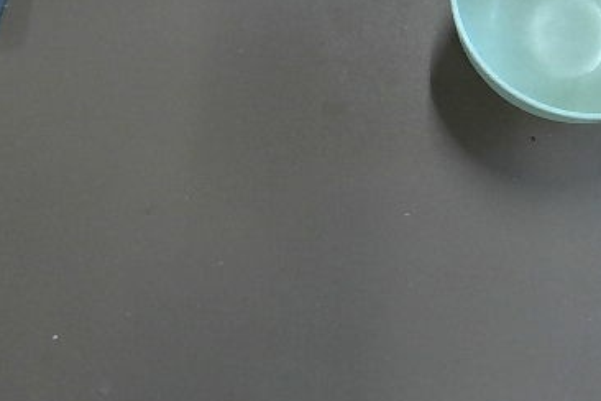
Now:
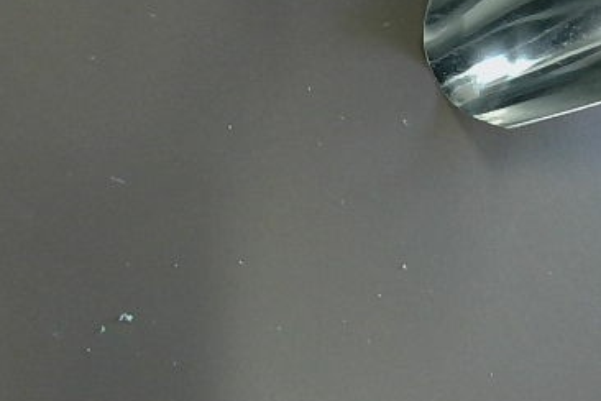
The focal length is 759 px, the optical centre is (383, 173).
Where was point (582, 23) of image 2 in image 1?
out of view
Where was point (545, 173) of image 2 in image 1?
out of view
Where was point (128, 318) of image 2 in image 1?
out of view
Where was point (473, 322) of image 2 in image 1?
out of view
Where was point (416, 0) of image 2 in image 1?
out of view
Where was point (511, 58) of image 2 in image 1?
out of view
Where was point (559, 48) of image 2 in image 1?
out of view
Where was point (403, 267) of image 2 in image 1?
out of view
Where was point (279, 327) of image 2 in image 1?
out of view
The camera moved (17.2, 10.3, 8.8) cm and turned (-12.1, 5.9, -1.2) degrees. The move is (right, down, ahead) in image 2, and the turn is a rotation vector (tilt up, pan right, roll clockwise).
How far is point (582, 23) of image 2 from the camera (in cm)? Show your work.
Same point in image 1: out of view, so can't triangulate
Estimated depth ≈ 30.9 cm
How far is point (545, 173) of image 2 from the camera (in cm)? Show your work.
Same point in image 1: out of view, so can't triangulate
Estimated depth ≈ 33.2 cm
